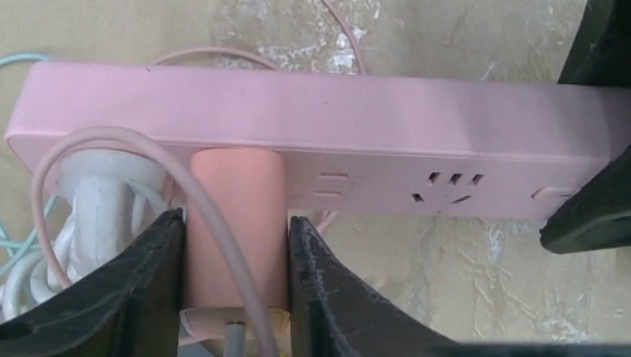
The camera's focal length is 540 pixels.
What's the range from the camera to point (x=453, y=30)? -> 26.1 cm
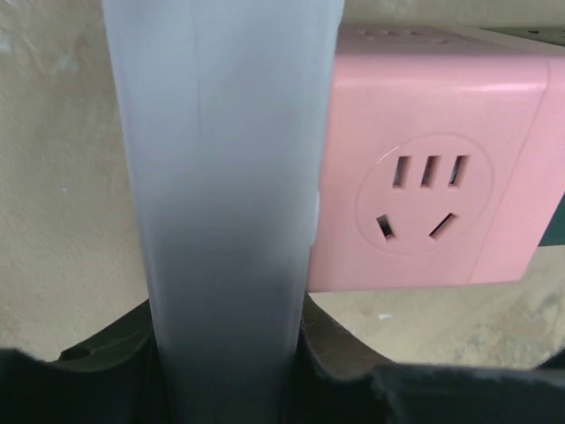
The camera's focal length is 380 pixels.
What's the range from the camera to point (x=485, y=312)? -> 22.5 cm
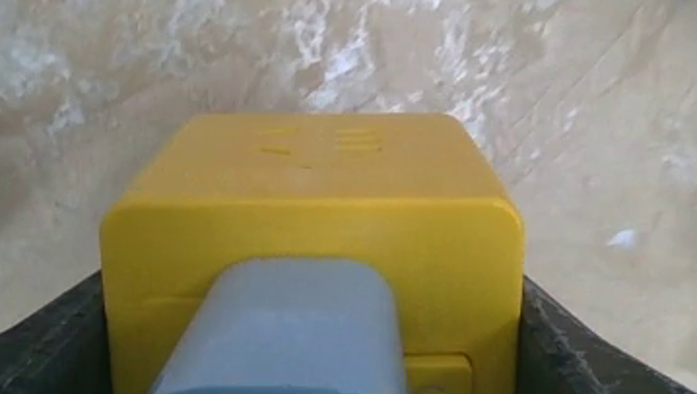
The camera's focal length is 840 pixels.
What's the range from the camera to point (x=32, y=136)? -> 21.2 cm
